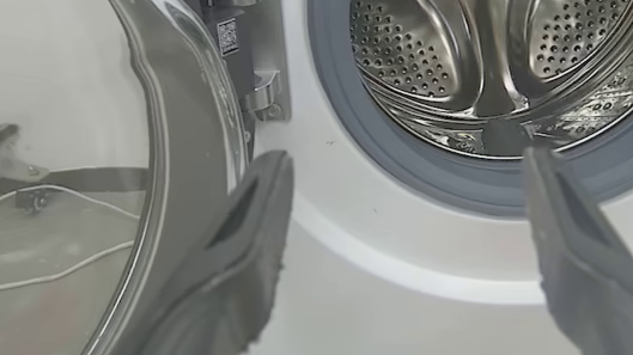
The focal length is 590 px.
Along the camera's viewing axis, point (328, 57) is 0.442 m out.
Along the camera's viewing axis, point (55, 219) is 0.304 m out.
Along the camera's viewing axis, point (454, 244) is 0.512 m out.
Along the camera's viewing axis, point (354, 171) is 0.491 m out.
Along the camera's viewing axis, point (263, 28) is 0.436 m out.
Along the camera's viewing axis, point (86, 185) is 0.305 m out.
